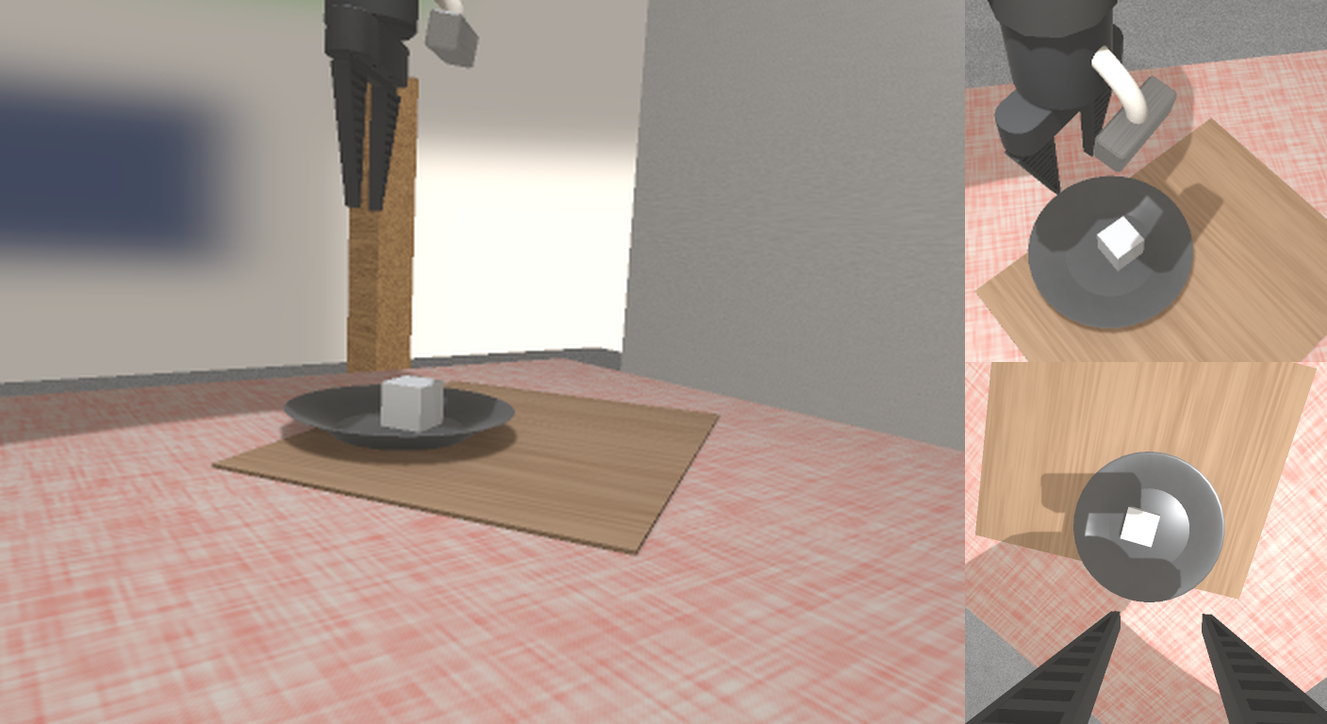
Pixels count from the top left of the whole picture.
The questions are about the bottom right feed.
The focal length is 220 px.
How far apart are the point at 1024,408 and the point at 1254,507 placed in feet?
0.965

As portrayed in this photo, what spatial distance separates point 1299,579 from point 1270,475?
137 millimetres

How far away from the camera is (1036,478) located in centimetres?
27.0

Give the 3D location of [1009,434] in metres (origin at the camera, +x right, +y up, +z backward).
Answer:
(-0.160, 0.129, -0.263)

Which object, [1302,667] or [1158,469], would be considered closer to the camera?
[1158,469]

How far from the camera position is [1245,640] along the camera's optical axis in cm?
29.2

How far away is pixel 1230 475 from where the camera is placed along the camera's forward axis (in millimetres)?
253

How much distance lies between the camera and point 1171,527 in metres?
0.265

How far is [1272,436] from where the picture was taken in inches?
9.56

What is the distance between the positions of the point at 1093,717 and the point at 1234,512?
4.941 ft

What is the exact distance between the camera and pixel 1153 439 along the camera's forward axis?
253 mm

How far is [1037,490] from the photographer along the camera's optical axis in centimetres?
27.3

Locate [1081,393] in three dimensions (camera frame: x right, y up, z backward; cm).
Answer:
(-7.2, 17.0, -25.0)

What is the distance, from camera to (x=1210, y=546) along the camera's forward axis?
25.4 centimetres

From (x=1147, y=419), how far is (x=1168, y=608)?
23.6 centimetres

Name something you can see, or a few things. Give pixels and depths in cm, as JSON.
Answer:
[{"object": "block", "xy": [1139, 526], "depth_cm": 23.2}, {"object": "plate", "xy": [1175, 536], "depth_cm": 26.7}]

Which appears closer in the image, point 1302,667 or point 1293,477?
point 1293,477
